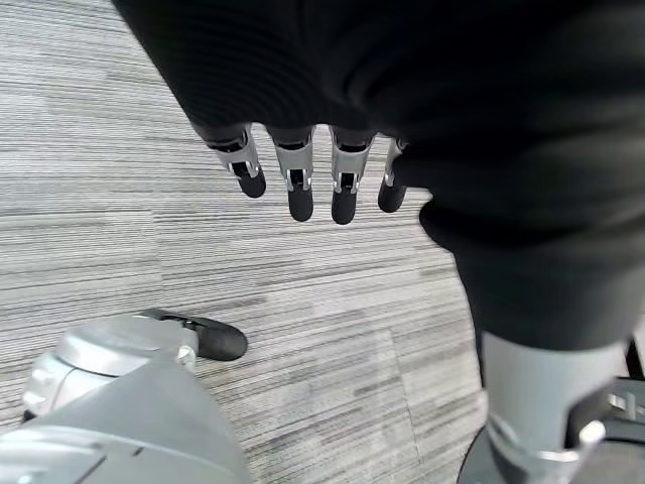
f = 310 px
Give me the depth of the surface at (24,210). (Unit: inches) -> 17 inches.
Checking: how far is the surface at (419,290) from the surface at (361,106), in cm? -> 70 centimeters.
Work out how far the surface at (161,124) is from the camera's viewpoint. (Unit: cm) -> 54 centimeters.
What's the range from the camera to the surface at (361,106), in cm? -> 6 centimeters.
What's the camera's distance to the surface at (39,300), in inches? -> 17 inches.
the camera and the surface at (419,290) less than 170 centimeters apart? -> Yes.
